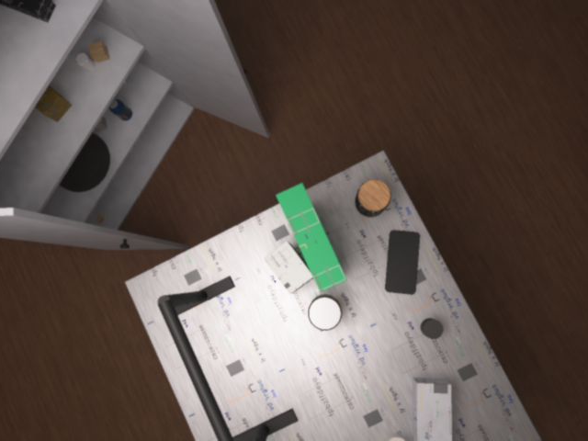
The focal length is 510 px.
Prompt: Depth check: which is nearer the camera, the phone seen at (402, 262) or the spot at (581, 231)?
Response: The phone seen at (402, 262)

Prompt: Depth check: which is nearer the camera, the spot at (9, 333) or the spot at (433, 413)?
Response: The spot at (433, 413)

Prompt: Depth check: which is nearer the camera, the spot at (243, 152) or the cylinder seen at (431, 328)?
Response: The cylinder seen at (431, 328)

